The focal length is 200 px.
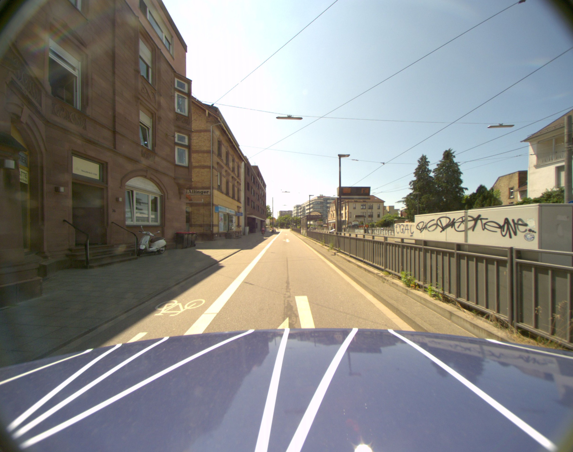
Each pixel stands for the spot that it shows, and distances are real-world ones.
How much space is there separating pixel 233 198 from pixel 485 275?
2871 cm

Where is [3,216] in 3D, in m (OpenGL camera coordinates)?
(-5.22, 0.21, -3.70)

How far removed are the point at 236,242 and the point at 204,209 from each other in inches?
182

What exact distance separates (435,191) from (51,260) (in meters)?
50.8

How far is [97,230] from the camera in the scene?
8.01 meters

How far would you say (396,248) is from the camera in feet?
15.3

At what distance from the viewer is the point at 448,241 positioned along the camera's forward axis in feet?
10.3

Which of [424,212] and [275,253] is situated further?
[424,212]

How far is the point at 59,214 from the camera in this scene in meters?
6.38

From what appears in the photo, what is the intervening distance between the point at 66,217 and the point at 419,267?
10128 millimetres

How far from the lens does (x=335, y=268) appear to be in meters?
7.24

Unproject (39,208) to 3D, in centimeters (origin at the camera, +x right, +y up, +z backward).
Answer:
(-719, 58, -583)

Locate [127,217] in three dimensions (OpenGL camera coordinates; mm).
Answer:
(-7650, 492, -9577)

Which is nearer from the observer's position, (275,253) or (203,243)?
(275,253)

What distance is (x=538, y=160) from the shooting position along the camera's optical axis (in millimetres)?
19835

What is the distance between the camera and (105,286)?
534 centimetres

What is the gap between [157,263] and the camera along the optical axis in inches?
336

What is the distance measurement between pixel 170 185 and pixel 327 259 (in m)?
10.5

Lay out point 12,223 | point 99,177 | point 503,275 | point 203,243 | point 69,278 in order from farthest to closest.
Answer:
point 203,243 → point 99,177 → point 69,278 → point 12,223 → point 503,275

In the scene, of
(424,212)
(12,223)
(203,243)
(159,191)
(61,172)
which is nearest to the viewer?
(12,223)

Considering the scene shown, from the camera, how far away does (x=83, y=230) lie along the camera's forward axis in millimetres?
8015

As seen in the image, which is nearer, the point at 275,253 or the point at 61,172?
the point at 61,172

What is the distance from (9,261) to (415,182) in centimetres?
5016
